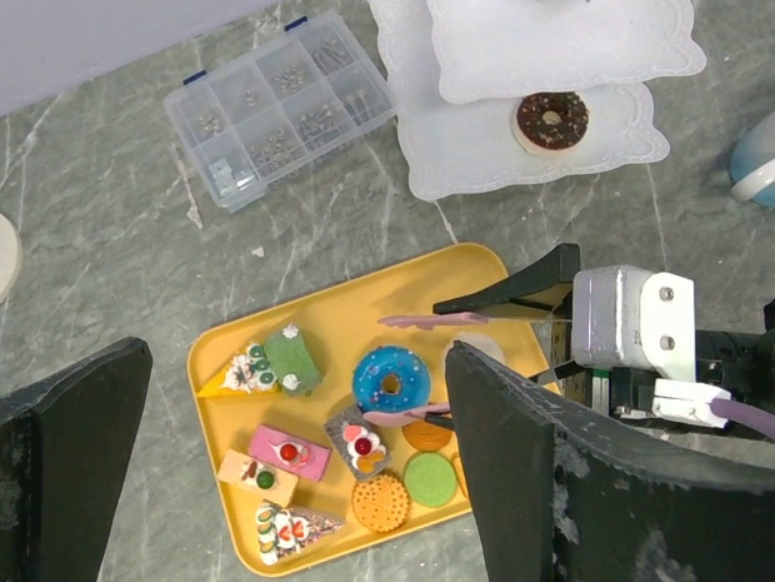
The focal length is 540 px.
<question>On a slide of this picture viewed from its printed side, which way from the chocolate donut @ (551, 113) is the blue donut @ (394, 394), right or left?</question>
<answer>left</answer>
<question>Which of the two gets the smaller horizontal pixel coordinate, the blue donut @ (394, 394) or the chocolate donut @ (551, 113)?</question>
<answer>the blue donut</answer>
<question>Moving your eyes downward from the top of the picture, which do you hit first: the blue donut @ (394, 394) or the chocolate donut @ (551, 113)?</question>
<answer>the chocolate donut</answer>
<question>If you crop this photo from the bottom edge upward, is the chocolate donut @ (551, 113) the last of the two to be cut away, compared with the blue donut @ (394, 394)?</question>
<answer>yes</answer>
